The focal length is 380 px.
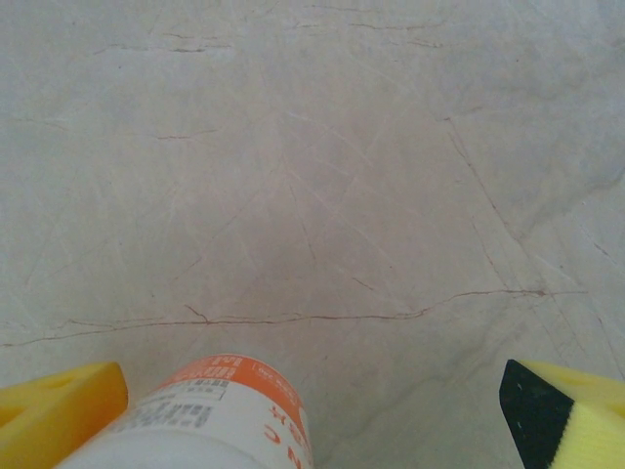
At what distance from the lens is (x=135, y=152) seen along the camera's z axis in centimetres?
11.0

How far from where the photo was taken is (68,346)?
10.3 cm

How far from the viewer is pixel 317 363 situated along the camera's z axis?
0.106 m

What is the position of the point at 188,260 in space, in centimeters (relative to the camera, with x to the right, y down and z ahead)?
(-3.3, 0.7, 10.8)

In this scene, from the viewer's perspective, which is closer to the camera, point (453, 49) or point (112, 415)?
point (112, 415)

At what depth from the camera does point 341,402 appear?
10.5 centimetres

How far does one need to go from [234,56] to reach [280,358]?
89 mm

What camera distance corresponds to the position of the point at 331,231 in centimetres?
11.0

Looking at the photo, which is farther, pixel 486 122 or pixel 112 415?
pixel 486 122

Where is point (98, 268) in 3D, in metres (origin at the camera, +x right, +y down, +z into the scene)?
(-0.058, 0.009, 0.106)

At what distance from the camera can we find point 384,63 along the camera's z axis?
0.383ft

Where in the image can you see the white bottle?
[210, 415]

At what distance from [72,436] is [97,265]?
0.153 ft

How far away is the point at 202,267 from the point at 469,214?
0.079 m

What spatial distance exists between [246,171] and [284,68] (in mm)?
34

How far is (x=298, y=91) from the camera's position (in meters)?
0.115

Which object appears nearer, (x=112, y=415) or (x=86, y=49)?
(x=112, y=415)

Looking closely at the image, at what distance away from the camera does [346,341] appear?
0.107 metres
